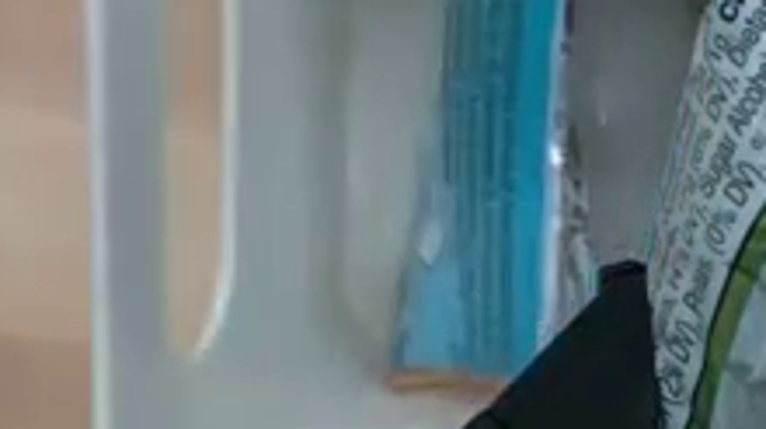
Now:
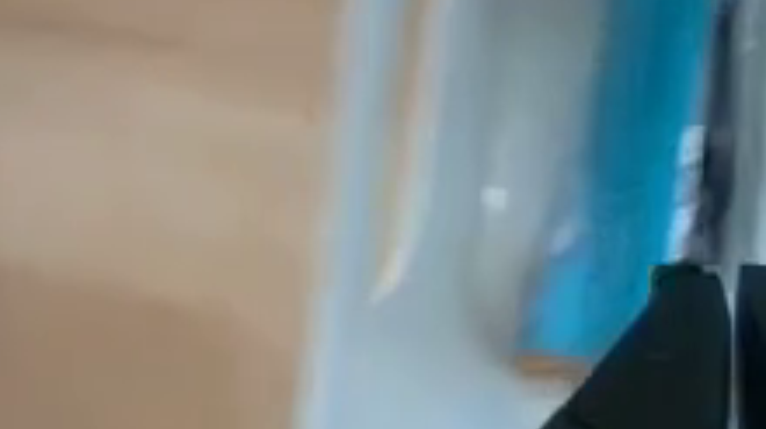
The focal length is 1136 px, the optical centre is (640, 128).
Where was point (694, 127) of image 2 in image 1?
[557, 120]
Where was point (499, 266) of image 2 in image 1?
[363, 275]
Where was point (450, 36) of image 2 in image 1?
[257, 37]
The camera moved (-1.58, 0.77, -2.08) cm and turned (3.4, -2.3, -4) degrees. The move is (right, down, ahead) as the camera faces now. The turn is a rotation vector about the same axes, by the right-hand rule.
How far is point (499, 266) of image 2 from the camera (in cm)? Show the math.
In image 1: (363, 275)
Lens distortion: small
Corrected for the turn = (363, 275) rotated by (-3.4, 2.3, 4) degrees = (397, 324)
Parallax in x = 397 - 499 = -102 px
Pixels from centre = 397 - 640 = -243 px
Depth = (focal length * move right - pixels from centre * move ahead) / parallax = (1136 * (-1.58) - (-243) * (-2.08)) / (-102) = (-1794.88 - 505.44) / (-102) = -2300.32 / (-102) = 22.6 cm
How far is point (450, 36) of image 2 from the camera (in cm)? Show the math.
In image 1: (257, 37)
Lens distortion: small
Corrected for the turn = (257, 37) rotated by (-3.4, 2.3, 4) degrees = (313, 81)
Parallax in x = 313 - 450 = -137 px
Pixels from centre = 313 - 640 = -327 px
Depth = (focal length * move right - pixels from centre * move ahead) / parallax = (1136 * (-1.58) - (-327) * (-2.08)) / (-137) = (-1794.88 - 680.16) / (-137) = -2475.04 / (-137) = 18.1 cm
